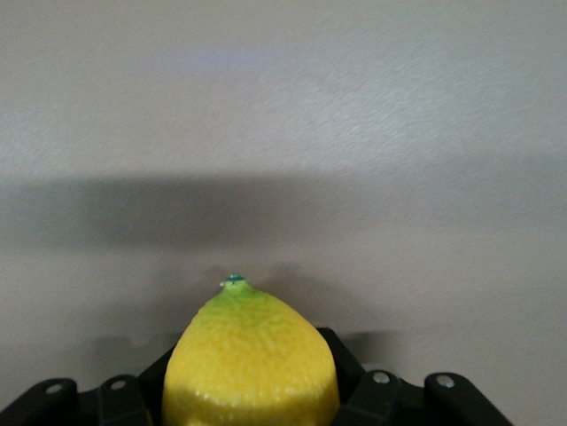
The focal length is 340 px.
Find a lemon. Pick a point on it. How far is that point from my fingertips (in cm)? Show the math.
Where the fingertips would meet: pixel (262, 339), depth ≈ 16.4 cm
Lemon: pixel (251, 364), depth ≈ 9.6 cm
Ahead = object depth − fingertip depth = 9.6 − 16.4 = -6.8 cm
Right of the fingertips ≈ 0.1 cm
Down from the fingertips ≈ -1.8 cm
Total distance = √(ahead² + right² + down²) = √((-6.8)² + 0.1² + (-1.8)²) = 7.0 cm
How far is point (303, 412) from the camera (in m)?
0.093
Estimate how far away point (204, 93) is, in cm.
13.4
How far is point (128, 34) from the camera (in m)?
0.130
